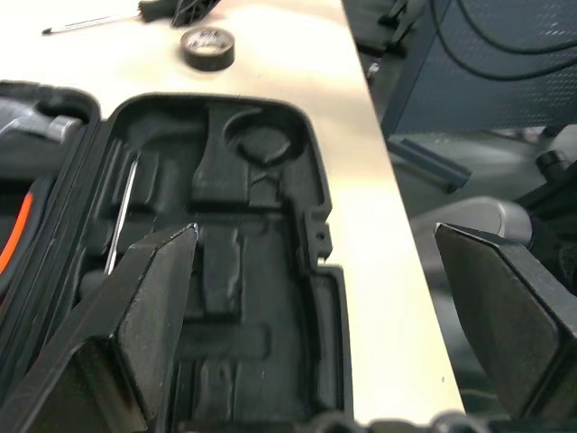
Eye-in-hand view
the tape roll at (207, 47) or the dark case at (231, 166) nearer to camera dark case
